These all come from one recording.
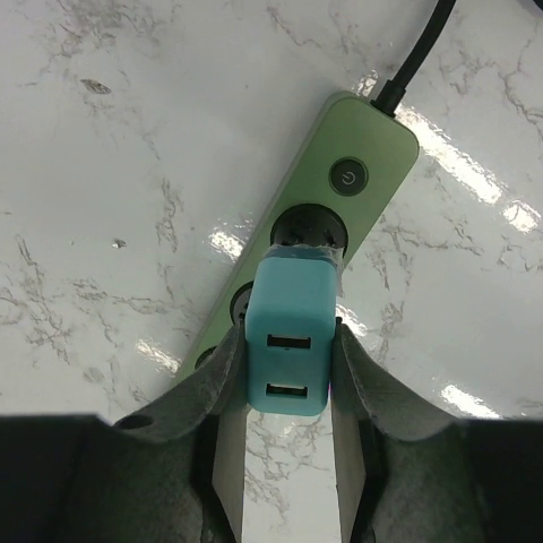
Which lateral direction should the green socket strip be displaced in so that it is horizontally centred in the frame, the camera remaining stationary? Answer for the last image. Left
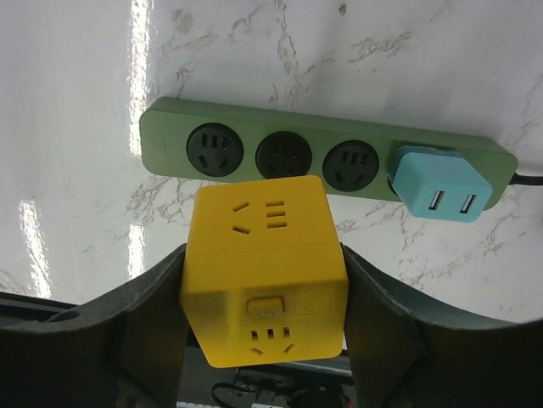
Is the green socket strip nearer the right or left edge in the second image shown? Left
